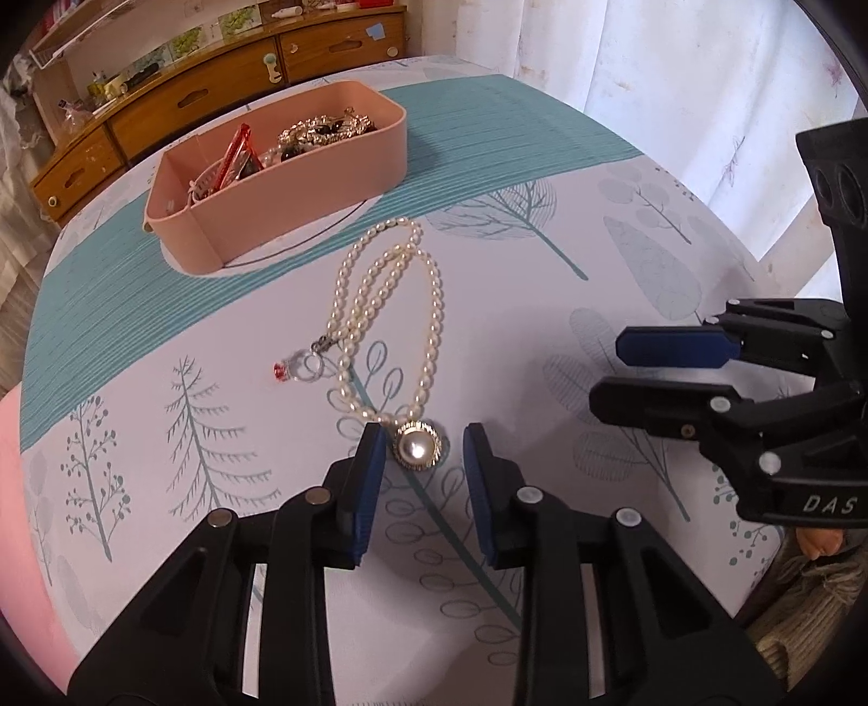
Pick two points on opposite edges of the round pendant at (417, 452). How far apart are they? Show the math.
Real span ≈ 2.0 cm
Endpoints: (417, 421), (417, 470)
Span in pixels = 470 - 421 = 49 px
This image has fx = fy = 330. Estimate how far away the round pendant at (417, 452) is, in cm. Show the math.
Distance = focal length × real span / span in pixels = 330 × 2.0 / 49 = 13.5 cm
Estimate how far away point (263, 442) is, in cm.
12.7
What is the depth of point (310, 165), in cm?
15.7
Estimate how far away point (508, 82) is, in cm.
32.5
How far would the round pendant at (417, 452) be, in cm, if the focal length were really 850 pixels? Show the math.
Distance = focal length × real span / span in pixels = 850 × 2.0 / 49 = 34.7 cm
